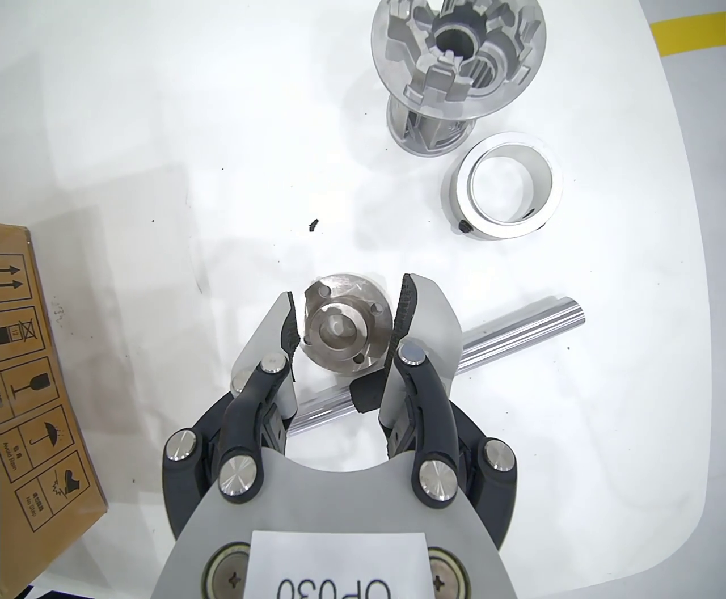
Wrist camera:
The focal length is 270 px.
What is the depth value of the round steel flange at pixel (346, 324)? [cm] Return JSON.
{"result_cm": 15.1}
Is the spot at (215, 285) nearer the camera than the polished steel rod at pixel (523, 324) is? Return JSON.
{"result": false}
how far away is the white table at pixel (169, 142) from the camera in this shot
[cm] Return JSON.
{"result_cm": 16.0}
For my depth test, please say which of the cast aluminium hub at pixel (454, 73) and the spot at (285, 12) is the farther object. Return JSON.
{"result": "spot at (285, 12)"}
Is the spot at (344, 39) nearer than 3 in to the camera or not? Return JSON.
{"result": false}
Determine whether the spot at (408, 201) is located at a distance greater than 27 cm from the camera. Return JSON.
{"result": false}
